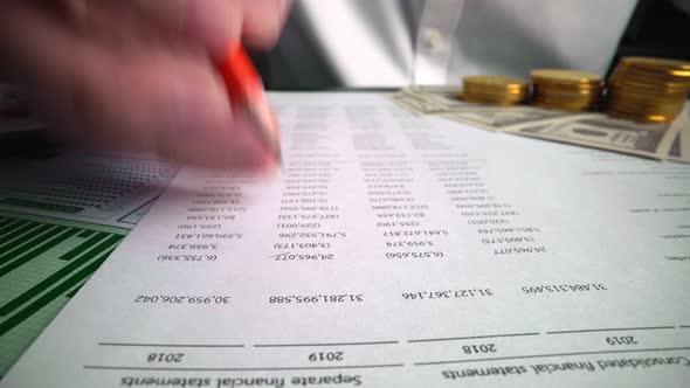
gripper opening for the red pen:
0.4 inches.
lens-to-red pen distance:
6.2 inches.
